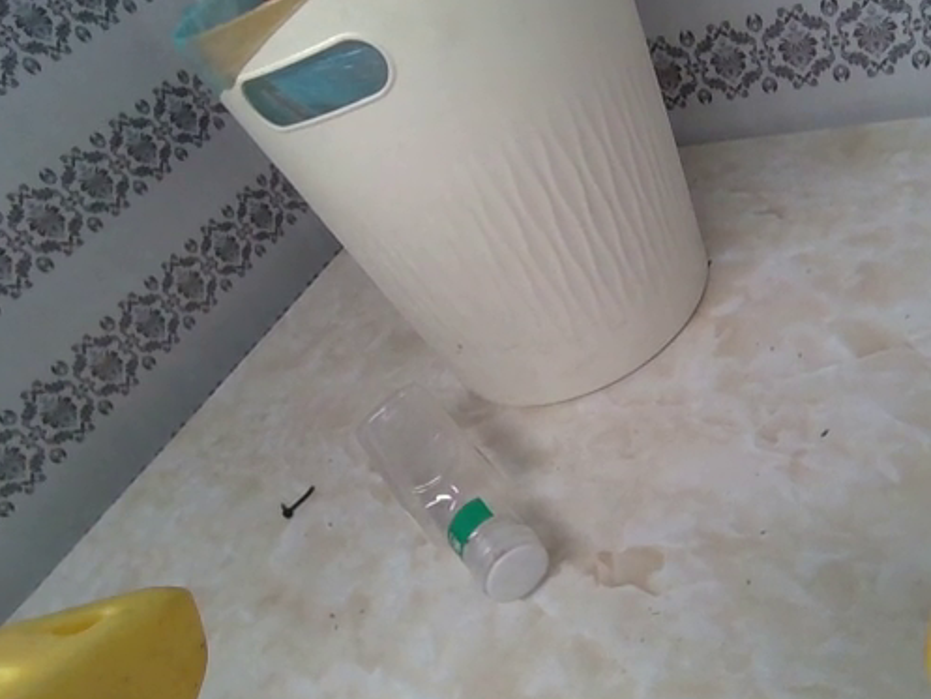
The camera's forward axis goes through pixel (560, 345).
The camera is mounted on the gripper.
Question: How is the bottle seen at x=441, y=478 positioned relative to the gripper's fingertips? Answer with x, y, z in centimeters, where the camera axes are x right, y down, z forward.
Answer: (-7.0, 4.3, 33.8)

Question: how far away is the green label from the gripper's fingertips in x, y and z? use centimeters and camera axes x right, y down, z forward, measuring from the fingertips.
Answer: (-4.8, 5.8, 31.5)

